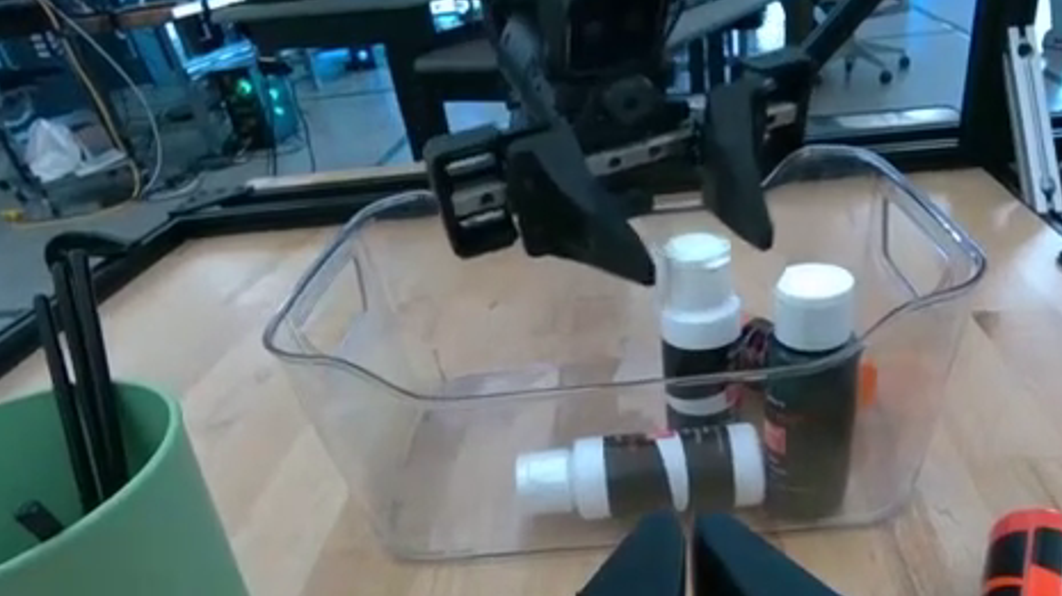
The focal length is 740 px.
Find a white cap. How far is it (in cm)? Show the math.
Position in the image: (814, 288)
Edge pixels: (775, 307), (853, 307)
Size in the image = 853 - 775 = 78 px
Physical size ≈ 2.6 cm
Depth = focal length · physical size / size in the image = 740 · 2.6 / 78 = 24.7 cm
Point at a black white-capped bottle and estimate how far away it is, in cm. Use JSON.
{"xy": [697, 284], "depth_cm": 26.5}
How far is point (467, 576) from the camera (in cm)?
28.9
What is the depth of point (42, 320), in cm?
19.4
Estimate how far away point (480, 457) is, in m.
0.253
